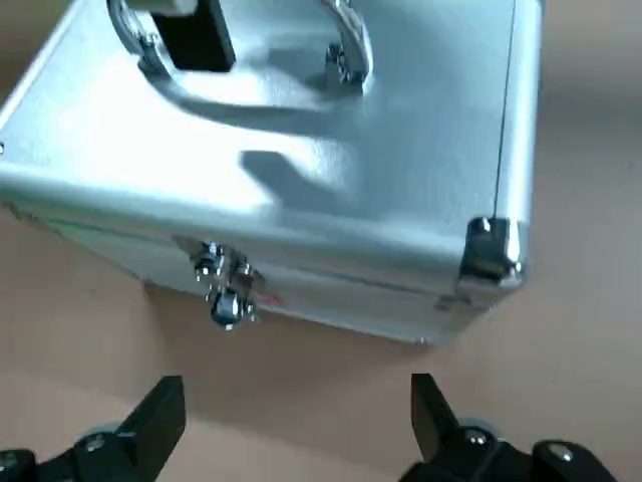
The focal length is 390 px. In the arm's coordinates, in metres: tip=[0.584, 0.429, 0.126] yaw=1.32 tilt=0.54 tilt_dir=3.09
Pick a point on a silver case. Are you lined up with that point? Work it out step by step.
Silver case: pixel (151, 122)
Where the gripper would land: (332, 393)
Gap right in the image ≈ -0.062 m
Gap up in the image ≈ 0.106 m
Image right, in the arm's axes = (cos(yaw), sin(yaw)) = (cos(1.32), sin(1.32)) = (0.248, 0.969)
Image up, in the arm's axes = (-sin(yaw), cos(yaw)) = (-0.969, 0.248)
Move = gap right × image right + gap up × image up = -0.062 × (0.248, 0.969) + 0.106 × (-0.969, 0.248) = (-0.118, -0.034) m
Target = tip + move = (0.584, 0.429) + (-0.118, -0.034) = (0.466, 0.395) m
Distance to move = √((-0.118)² + (-0.034)²) = 0.123 m
Lined up (within 0.02 m)? 0.123 ≥ 0.02, so no
